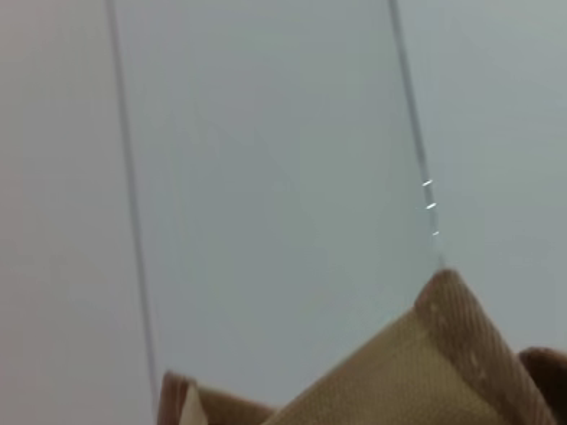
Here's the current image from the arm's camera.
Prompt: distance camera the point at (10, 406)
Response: 49.3 centimeters.

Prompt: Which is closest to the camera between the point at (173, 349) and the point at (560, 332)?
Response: The point at (173, 349).

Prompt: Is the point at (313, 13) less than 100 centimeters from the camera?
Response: Yes.

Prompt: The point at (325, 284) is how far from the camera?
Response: 74.1 centimeters.

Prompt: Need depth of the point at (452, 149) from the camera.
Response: 90.7 centimeters.

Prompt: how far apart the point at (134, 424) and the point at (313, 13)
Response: 45.2 centimeters.

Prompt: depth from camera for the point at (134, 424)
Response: 55.3 centimeters.

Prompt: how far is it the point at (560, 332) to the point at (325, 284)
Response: 25.5 centimeters.

